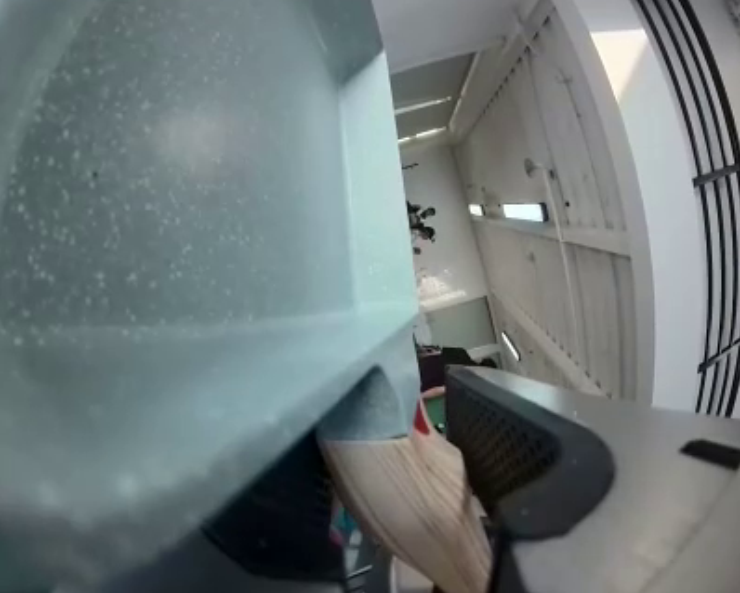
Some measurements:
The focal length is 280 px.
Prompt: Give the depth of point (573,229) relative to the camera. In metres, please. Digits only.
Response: 2.2

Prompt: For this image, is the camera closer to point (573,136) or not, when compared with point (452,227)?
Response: yes

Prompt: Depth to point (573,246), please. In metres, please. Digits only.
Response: 2.4

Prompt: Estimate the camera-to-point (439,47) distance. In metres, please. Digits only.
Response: 1.8

